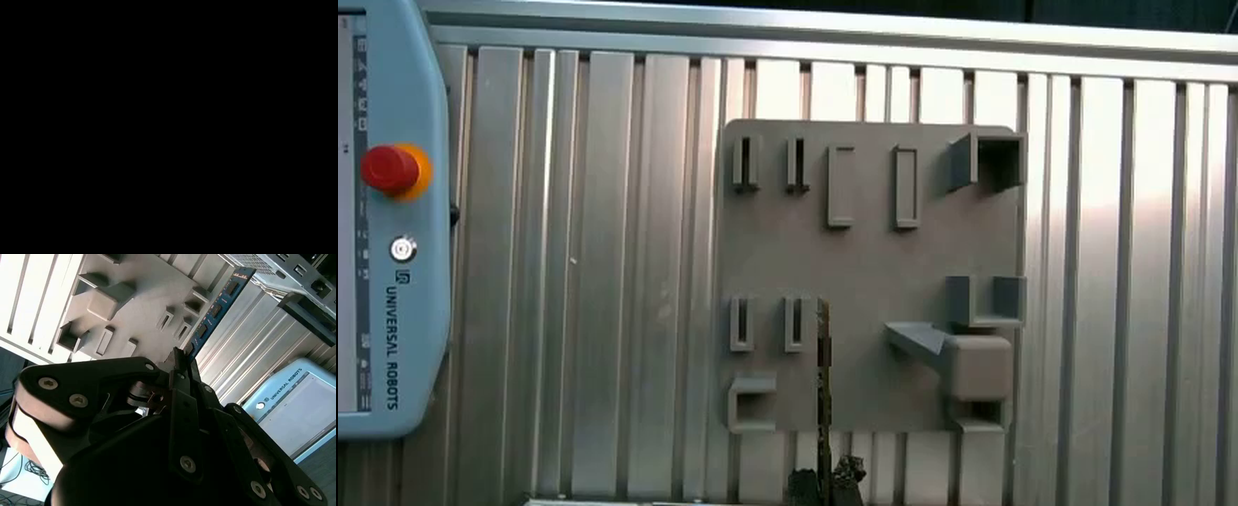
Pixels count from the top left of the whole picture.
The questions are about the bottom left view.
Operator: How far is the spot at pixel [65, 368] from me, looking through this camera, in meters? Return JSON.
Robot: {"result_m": 0.085}
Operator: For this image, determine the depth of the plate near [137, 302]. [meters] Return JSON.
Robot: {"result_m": 0.357}
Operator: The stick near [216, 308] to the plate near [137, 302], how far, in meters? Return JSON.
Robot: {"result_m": 0.239}
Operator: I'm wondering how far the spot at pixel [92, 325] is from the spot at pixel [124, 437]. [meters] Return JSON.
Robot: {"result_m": 0.349}
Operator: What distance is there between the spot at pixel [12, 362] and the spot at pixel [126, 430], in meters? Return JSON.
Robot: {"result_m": 1.602}
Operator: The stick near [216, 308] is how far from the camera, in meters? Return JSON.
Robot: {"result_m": 0.149}
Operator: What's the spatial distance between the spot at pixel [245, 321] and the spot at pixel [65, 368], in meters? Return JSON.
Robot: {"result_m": 0.356}
